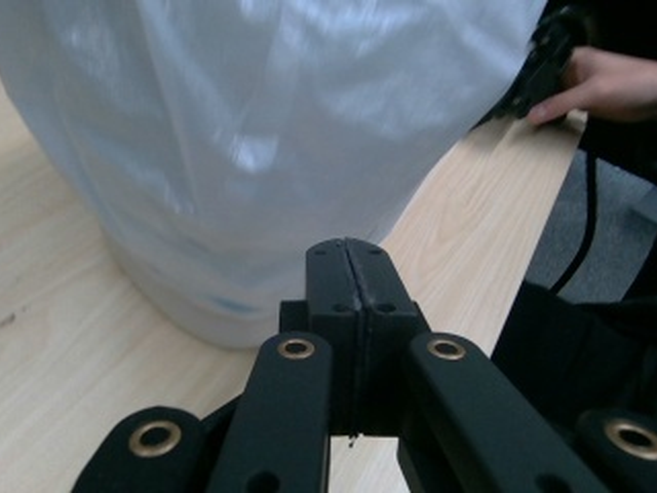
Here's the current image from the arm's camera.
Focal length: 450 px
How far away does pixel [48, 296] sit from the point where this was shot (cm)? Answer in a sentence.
The camera sees pixel [48, 296] at a depth of 27.9 centimetres.
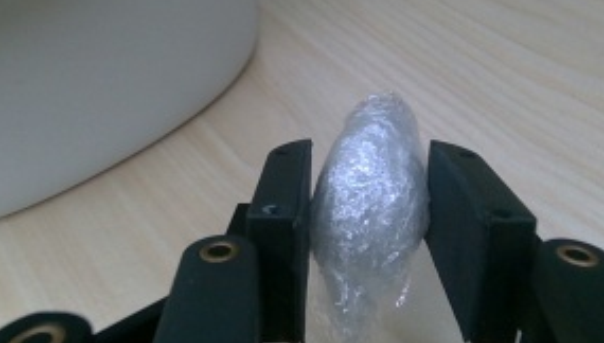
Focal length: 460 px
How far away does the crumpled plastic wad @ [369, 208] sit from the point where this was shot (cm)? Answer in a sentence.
The camera sees the crumpled plastic wad @ [369, 208] at a depth of 8.7 centimetres.
